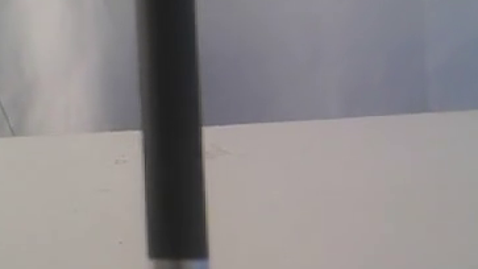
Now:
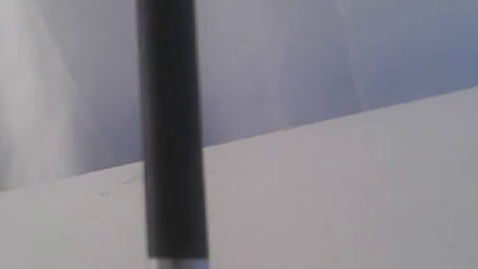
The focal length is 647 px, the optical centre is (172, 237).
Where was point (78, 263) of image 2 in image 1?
[77, 241]
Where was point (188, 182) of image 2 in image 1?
moved
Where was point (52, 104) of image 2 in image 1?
[81, 42]
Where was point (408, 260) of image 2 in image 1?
out of view
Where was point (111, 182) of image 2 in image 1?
[131, 146]
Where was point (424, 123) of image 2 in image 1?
out of view
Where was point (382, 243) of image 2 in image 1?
out of view
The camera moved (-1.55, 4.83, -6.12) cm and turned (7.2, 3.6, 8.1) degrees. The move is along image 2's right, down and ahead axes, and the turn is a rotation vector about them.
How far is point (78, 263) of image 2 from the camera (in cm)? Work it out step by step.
In image 1: (77, 241)
Lens distortion: small
With the camera's turn undone = (77, 241) rotated by (-7.2, -3.6, -8.1) degrees = (41, 340)
Parallax in y = 340 - 263 = 77 px
Pixels from centre = 340 - 237 = 103 px
Depth = (focal length × move down - pixels from centre × move ahead) / parallax = (647 × 4.83 - 103 × (-6.12)) / 77 = (3125.01 - (-630.36)) / 77 = 3755.37 / 77 = 48.8 cm
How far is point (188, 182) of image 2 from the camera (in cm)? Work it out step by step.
In image 1: it moved, so can't triangulate
Estimated depth ≈ 10.3 cm
